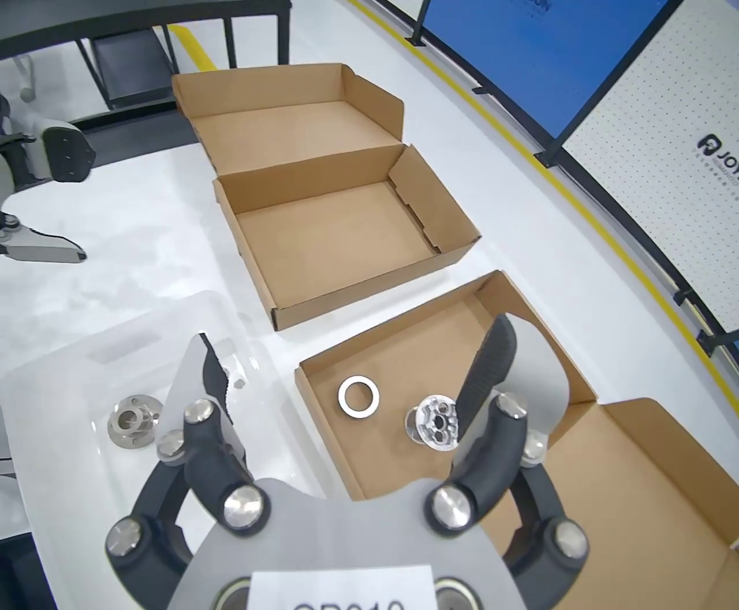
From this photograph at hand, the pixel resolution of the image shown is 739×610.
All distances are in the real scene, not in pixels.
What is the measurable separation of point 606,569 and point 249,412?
0.39 m

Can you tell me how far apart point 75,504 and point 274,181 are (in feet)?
1.39

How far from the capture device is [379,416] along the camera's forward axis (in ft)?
1.09

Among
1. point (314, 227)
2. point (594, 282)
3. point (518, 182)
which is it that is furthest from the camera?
point (518, 182)

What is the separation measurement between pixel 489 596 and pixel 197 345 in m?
0.11

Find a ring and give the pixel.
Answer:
[358,395]

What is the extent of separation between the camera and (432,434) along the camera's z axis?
0.924 ft

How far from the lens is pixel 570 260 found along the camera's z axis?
1.904 feet

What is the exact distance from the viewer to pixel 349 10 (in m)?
1.02

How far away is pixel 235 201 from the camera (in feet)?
1.28

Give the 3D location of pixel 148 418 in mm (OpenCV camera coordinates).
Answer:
(-221, 116, 279)

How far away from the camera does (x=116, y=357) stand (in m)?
0.29

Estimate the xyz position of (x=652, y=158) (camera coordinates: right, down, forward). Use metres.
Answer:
(0.691, -0.352, 0.606)

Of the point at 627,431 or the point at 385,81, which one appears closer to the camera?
the point at 627,431

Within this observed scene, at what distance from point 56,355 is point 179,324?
0.422 ft

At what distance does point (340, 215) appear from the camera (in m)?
0.44

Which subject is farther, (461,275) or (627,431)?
(461,275)

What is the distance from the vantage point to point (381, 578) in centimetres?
4.7

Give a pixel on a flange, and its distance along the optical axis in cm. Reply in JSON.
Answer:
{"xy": [133, 421], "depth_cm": 27.7}
